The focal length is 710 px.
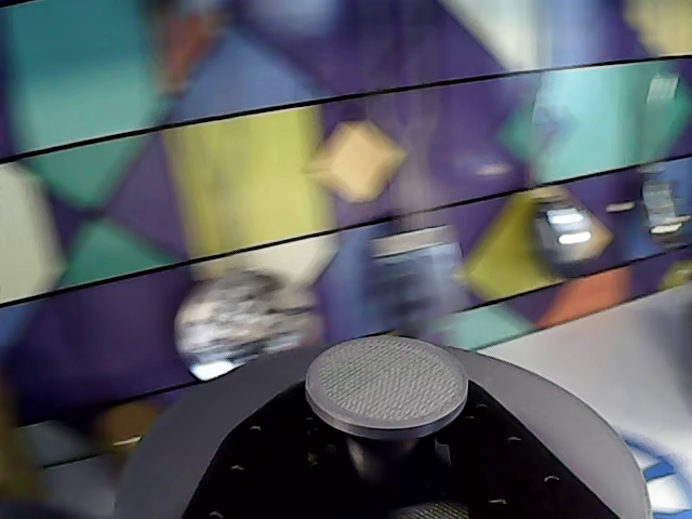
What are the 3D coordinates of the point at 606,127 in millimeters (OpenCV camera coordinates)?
(126, -69, 372)

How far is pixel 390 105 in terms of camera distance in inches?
12.75

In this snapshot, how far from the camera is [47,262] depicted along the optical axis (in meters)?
0.290

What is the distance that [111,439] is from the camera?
323mm

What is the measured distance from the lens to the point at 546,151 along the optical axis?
364mm

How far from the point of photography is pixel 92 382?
12.35 inches

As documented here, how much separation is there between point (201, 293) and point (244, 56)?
0.346ft

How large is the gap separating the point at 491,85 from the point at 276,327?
6.09 inches

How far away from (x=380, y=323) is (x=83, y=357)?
0.141 meters

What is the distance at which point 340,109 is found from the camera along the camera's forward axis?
316 mm

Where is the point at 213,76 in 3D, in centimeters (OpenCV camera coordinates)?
(-6.5, -7.4, 29.1)

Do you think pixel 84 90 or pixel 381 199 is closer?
pixel 84 90

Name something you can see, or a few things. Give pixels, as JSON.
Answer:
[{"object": "dark gray lid", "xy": [541, 422]}]

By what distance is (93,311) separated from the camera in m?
0.303

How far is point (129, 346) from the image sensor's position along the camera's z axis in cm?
31.5

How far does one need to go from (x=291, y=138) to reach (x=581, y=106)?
6.09 inches
